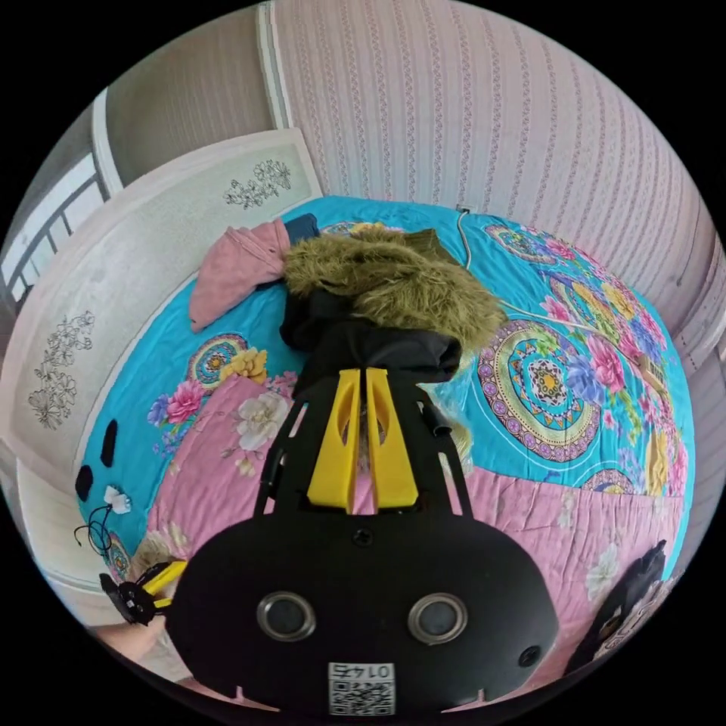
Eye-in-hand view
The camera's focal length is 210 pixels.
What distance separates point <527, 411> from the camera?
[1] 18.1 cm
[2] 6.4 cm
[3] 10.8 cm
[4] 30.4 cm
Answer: [4] 30.4 cm
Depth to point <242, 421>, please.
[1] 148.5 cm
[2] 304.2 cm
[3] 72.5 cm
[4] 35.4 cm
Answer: [4] 35.4 cm
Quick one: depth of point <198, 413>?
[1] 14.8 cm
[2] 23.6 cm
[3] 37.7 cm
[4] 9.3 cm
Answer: [3] 37.7 cm
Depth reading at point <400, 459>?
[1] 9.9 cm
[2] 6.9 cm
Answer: [2] 6.9 cm
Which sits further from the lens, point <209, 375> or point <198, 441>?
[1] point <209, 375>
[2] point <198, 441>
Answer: [1] point <209, 375>
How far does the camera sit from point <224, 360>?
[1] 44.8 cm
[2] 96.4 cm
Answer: [1] 44.8 cm
